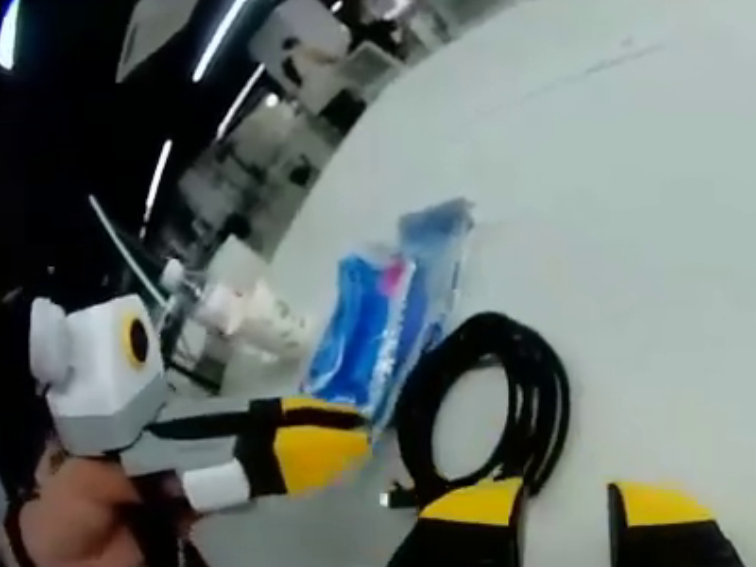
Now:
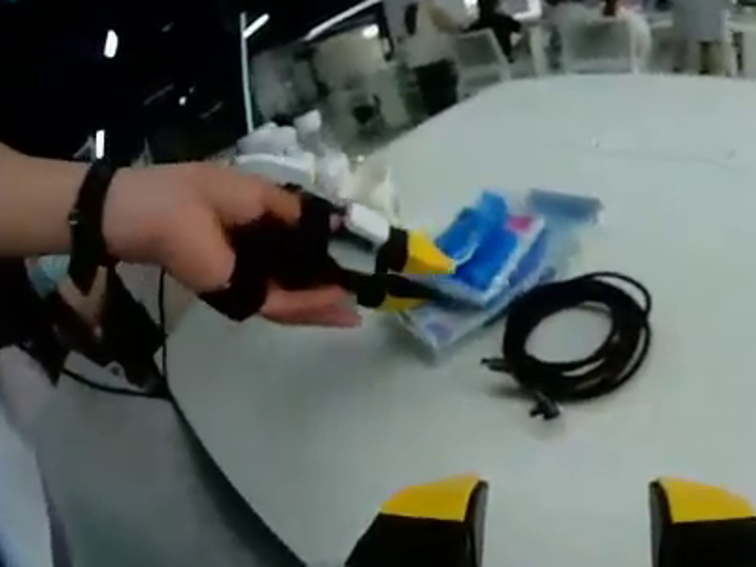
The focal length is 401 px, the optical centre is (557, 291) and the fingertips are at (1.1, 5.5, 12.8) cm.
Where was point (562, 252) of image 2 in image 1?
[444, 287]
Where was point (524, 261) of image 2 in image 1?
[405, 325]
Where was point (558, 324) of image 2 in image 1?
[458, 404]
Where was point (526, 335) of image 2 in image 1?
[424, 440]
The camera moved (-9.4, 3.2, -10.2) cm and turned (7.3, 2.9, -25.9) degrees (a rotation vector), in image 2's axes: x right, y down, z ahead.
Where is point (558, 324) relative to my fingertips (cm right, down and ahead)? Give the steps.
In image 1: (458, 404)
Lens distortion: small
With the camera's turn undone = (458, 404) rotated by (-7.3, -2.9, 25.9) degrees = (379, 399)
Shift in x = 379 − 558 = -179 px
Pixels from centre = 379 − 557 = -178 px
Depth = (focal length × move right − pixels from centre × move ahead) ÷ shift = (401 × (-9.4) − (-178) × (-10.2)) ÷ (-179) = (-3769.4 − 1815.6) ÷ (-179) = -5585 ÷ (-179) = 31.2 cm
Right of the camera = (x − centre x) × depth ÷ focal length = (558 − 557) × 31.2 ÷ 401 = 0.1 cm
Down from the camera = (y − centre y) × depth ÷ focal length = (324 − 291) × 31.2 ÷ 401 = 2.6 cm
Offset = (right, down, depth) − fingertips = (0.1, 2.6, 31.2) − (1.1, 5.5, 12.8) = (-1.0, -2.9, 18.4) cm
Between the fingers? no
